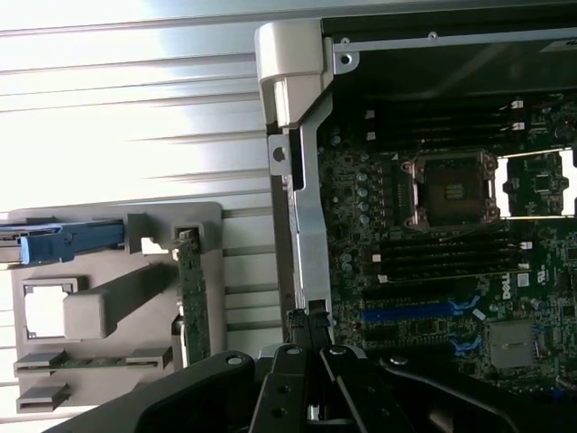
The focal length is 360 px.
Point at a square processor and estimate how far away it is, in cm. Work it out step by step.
Position in the image: (452, 191)
Edges: (409, 194), (494, 188)
Size in the image = sqrt((494 - 409)^2 + (194 - 188)^2) = 85 px
Real size: about 8.4 cm
Depth = focal length * real size / size in the image = 360 * 8.4 / 85 = 35.6 cm
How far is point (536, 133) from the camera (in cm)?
35.0
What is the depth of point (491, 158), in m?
0.346
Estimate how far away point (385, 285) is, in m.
0.352
